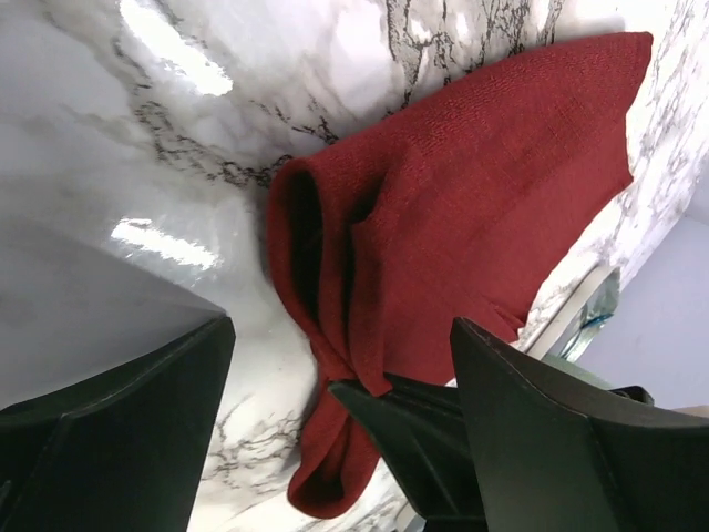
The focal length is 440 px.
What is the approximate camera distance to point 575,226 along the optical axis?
348 mm

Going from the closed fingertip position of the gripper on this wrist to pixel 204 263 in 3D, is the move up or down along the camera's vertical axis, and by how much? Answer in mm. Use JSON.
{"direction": "up", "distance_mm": 21}

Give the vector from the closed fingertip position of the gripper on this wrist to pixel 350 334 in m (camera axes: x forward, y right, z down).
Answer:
(0.015, 0.004, 0.005)

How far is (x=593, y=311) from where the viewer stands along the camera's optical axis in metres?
0.658

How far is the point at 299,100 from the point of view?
0.398ft

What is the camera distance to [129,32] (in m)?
0.086

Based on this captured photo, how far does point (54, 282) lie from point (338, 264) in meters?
0.077

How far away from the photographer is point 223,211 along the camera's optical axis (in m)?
0.125

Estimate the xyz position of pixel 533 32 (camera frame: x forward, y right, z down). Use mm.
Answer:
(176, 72, -98)

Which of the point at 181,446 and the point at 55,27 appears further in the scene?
the point at 181,446

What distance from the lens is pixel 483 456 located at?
11.1cm

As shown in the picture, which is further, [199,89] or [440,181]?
[440,181]

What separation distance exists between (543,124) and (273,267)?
0.142m

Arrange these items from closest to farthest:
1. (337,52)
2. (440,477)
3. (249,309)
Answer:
(337,52)
(249,309)
(440,477)

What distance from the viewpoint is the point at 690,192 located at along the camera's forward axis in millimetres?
728

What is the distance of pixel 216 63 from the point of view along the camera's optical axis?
101 millimetres

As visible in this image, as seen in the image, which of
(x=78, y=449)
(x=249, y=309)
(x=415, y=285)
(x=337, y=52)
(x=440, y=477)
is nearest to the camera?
(x=78, y=449)

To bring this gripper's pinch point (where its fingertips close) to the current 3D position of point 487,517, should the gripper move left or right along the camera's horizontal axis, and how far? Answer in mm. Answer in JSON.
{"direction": "right", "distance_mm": 39}

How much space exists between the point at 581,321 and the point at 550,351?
0.110 metres

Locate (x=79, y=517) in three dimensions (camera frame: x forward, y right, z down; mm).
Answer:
(71, -46, 41)

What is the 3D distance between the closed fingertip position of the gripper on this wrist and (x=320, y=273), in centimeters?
1.9

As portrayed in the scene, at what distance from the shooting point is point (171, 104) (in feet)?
0.325

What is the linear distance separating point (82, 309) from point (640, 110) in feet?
1.223

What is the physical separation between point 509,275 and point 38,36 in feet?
0.947

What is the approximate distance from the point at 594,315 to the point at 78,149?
734 millimetres

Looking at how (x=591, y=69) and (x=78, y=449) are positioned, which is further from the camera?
(x=591, y=69)

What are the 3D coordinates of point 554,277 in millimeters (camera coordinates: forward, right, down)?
(417, 190, 6)
